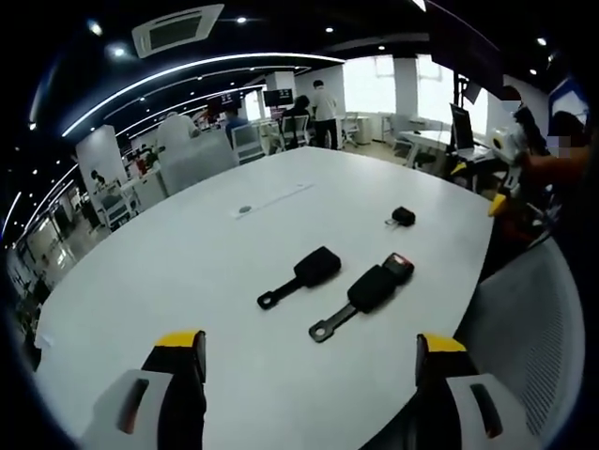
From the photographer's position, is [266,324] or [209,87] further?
[209,87]

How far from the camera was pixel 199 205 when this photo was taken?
2.367 ft

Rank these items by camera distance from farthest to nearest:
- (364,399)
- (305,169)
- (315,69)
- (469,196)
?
(315,69), (305,169), (469,196), (364,399)

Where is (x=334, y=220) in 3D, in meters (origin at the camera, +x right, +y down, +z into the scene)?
(0.088, -0.012, 0.493)

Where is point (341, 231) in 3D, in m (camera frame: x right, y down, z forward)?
(0.096, 0.015, 0.451)

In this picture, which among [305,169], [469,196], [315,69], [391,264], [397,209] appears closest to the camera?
[391,264]

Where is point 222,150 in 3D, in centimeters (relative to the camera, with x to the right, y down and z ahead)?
(-45.8, -44.7, 107.3)

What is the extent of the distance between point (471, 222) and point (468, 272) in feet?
0.72

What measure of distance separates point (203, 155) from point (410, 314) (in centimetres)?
119.2

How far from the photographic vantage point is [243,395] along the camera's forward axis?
7.19 inches

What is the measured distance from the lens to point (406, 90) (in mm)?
3226

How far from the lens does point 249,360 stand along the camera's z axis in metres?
0.23

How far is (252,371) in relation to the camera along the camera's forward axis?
0.21 meters

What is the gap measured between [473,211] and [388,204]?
29.9 centimetres

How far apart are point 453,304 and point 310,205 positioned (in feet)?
1.46

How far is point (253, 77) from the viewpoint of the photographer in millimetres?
5154

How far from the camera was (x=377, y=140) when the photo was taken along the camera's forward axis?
4.28 meters

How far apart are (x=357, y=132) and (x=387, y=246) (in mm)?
4600

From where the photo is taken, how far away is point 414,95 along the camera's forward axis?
3.13m

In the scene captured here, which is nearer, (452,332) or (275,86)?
(452,332)

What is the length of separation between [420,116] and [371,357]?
471.7 centimetres

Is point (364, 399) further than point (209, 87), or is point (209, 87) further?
point (209, 87)

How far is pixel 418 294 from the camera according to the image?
27.6cm
